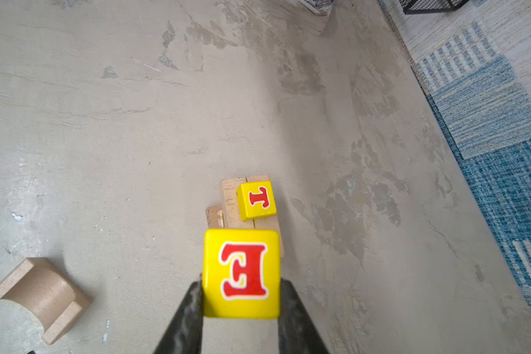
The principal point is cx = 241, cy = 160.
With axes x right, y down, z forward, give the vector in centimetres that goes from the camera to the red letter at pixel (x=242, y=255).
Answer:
(0.1, 3.3, 9.0)
